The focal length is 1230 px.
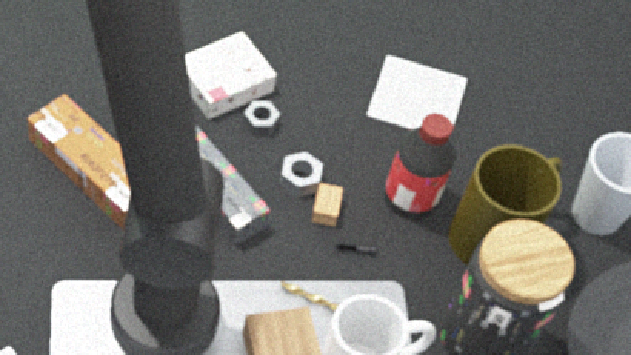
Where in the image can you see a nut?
(303,166)

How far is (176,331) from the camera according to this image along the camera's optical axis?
3.670 ft

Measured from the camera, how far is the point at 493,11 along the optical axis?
146.5cm

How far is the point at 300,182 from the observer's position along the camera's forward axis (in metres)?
1.257

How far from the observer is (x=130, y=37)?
31.50 inches

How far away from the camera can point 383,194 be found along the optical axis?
1.286 metres

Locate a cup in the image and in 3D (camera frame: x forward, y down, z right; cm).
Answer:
(625, 171), at (128.9, -0.5, 31.2)

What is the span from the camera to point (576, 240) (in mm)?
1289

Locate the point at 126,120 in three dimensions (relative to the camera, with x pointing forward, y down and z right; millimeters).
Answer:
(874, -41, -135)

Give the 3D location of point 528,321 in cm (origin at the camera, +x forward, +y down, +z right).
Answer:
(109.1, 12.6, 18.4)

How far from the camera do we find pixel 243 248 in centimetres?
122.5

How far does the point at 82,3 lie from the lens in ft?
4.545
